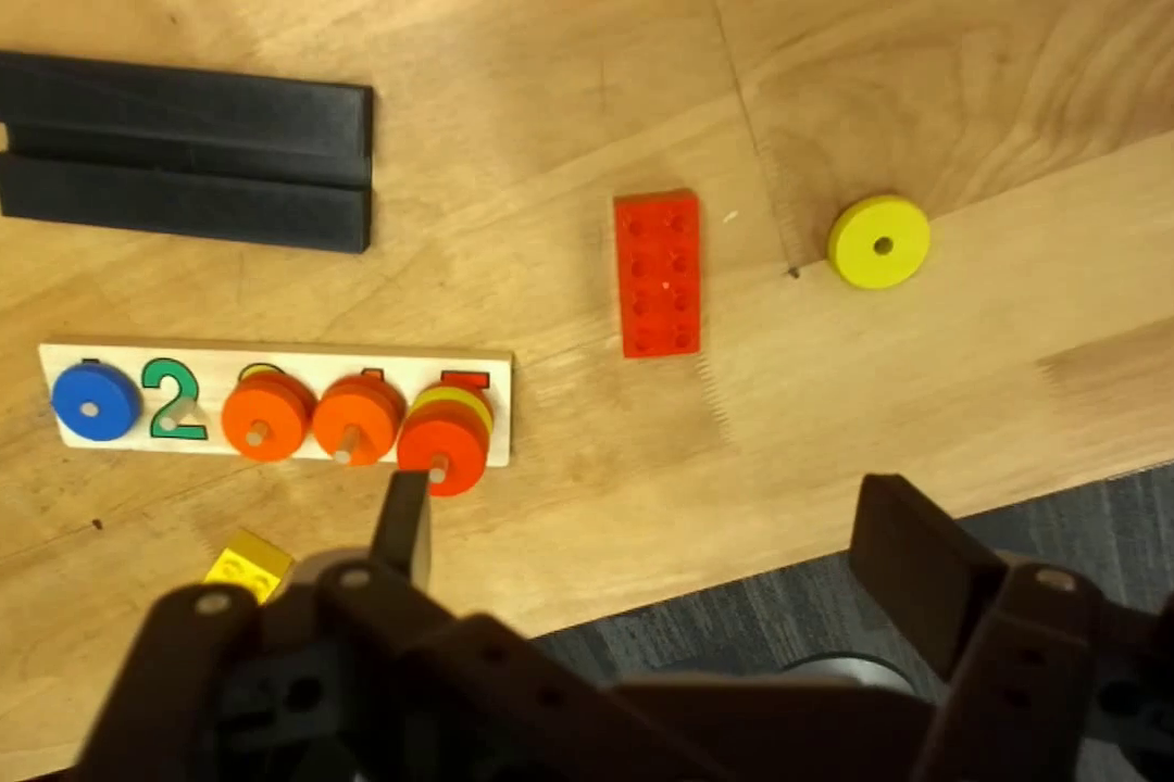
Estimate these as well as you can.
Q1. The spot occupied by the wooden rack at (498, 417) is where the red brick at (659, 275) needs to end up; what move in the camera's left/right, up/down and forward/back directions gets it there? Round it.
A1. Left by 6 centimetres / down by 6 centimetres / forward by 4 centimetres

Q2. is the red brick at (659, 275) too wide for a gripper opening of 1 centimetre?
A2. Yes

